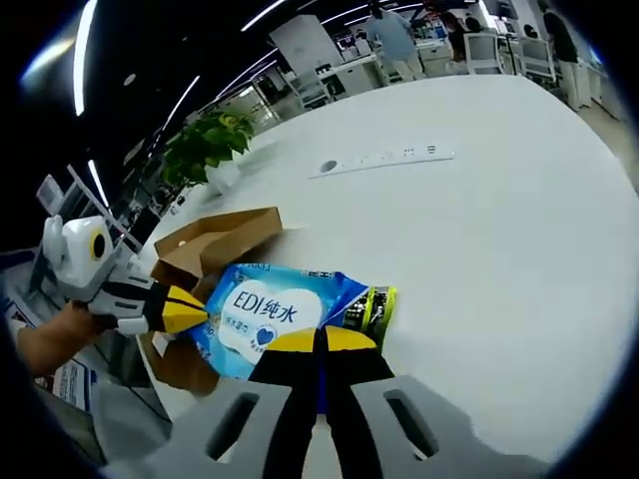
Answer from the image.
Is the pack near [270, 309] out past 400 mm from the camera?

no

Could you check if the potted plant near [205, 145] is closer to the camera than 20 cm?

no

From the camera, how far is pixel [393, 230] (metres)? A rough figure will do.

0.25 m

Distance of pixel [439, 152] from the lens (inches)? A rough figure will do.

11 in

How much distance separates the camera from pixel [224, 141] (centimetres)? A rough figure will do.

56 cm

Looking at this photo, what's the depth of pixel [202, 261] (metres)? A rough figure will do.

0.21 m

